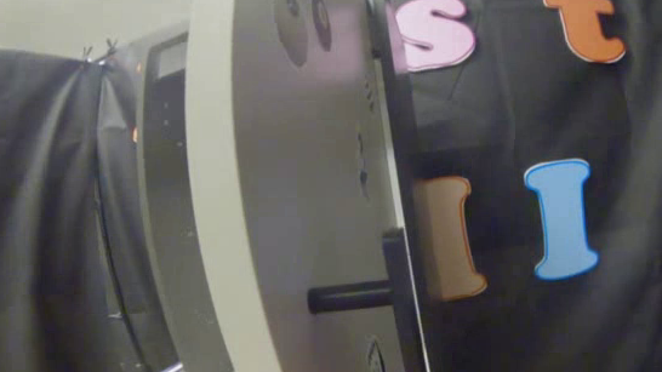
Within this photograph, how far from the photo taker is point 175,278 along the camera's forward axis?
540 millimetres

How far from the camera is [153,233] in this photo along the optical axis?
51.3 centimetres

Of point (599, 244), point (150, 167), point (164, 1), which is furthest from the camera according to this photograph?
point (164, 1)

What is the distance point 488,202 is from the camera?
2.422 feet

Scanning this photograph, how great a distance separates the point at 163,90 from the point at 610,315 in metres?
0.969

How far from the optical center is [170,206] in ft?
1.865

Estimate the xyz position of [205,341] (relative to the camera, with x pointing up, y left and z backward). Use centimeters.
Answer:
(-26.2, 21.2, -56.3)

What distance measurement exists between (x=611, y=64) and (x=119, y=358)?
162.1cm

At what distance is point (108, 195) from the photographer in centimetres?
110.2

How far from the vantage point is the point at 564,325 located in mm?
676

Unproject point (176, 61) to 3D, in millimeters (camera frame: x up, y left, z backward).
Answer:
(211, 236, -527)

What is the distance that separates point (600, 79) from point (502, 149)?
11.27 inches

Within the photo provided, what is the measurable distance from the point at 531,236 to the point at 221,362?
64.1 cm

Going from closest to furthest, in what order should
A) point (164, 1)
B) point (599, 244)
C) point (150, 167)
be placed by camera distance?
point (150, 167) → point (599, 244) → point (164, 1)

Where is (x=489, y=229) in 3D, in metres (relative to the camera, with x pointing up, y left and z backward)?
(-0.096, -0.312, -0.738)

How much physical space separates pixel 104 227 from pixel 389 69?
42.04 inches

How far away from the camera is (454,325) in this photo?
759 millimetres

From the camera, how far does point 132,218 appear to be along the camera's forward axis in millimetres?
1063

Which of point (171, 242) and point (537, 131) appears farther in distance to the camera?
point (537, 131)

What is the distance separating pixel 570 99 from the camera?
0.687 meters

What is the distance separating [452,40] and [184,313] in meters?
0.758

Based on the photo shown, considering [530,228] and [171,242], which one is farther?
[530,228]
